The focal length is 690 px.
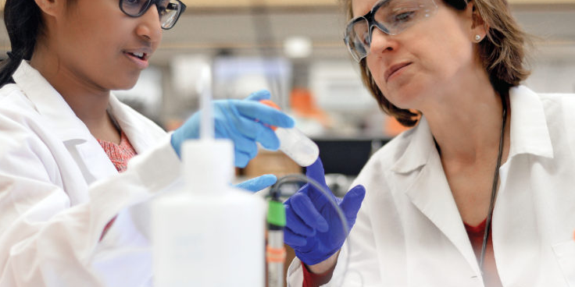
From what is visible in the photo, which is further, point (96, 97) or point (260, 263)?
point (96, 97)

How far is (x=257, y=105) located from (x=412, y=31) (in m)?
0.75

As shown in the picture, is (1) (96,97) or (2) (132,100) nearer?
(1) (96,97)

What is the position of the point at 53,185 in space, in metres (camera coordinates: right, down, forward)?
(-0.37, 0.07, 1.12)

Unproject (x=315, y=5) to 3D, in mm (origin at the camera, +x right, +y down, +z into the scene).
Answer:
(100, -495, 2470)

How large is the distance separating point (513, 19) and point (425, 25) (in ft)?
0.99

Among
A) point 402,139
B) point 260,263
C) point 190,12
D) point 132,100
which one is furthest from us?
point 132,100

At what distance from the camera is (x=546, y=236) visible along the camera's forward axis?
4.72 ft

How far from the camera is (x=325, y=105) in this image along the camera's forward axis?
678 cm

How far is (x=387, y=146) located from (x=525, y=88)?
38 centimetres

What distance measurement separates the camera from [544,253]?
56.5 inches

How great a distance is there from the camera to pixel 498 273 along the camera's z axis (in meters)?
1.45

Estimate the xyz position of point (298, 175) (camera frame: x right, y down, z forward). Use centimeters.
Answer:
(1, 4, 80)

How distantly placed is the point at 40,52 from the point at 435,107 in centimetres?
88

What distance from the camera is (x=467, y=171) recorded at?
5.43 ft

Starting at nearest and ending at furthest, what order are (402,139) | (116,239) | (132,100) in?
(116,239) → (402,139) → (132,100)

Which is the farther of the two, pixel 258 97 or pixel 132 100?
pixel 132 100

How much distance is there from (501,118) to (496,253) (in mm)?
371

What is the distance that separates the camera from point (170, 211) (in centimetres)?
63

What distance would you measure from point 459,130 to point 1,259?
1.07 metres

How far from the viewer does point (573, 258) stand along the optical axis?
141cm

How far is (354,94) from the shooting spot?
6.71 m

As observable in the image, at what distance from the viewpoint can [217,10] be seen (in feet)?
8.64
